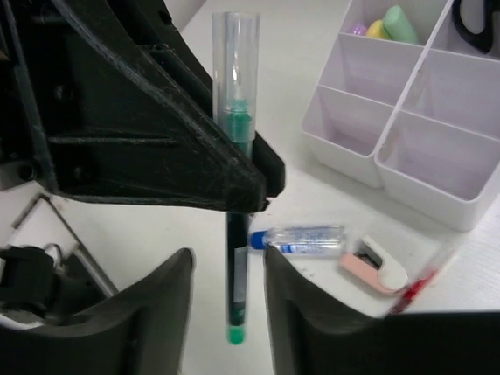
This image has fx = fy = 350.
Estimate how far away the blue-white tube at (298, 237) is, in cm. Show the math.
Real span ≈ 3.2 cm
Edge pixels: (298, 225), (298, 254)
Apparent span = 254 - 225 = 29 px
Distance = focal length * real span / apparent span = 350 * 3.2 / 29 = 38.6 cm
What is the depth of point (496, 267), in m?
0.30
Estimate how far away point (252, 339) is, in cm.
38.2
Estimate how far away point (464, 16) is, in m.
0.29
